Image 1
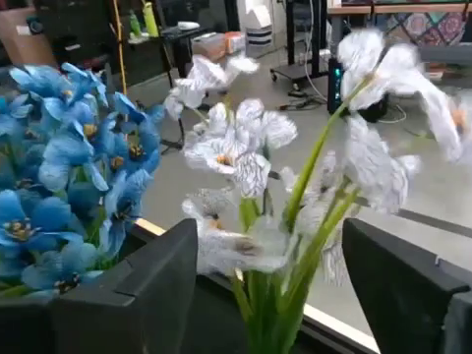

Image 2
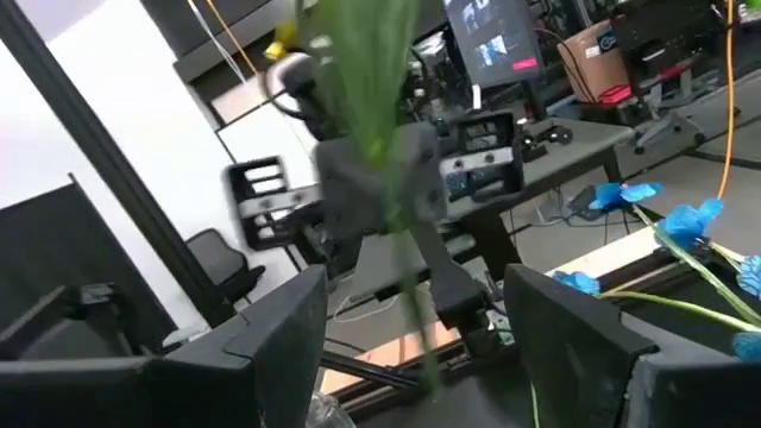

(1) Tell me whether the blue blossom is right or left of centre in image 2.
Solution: right
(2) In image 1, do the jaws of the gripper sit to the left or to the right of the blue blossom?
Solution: right
